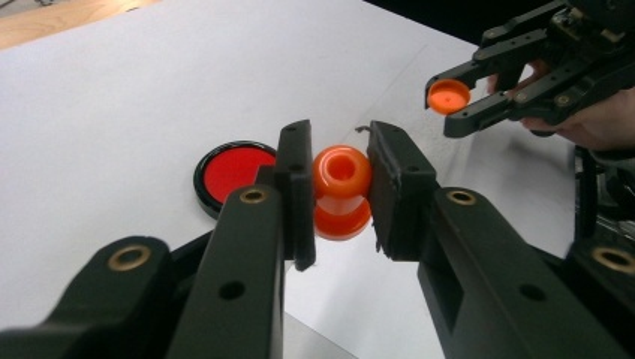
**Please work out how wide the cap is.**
The width of the cap is 1.1 inches.

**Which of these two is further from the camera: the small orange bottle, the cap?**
In this photo, of the small orange bottle and the cap, the more distant one is the cap.

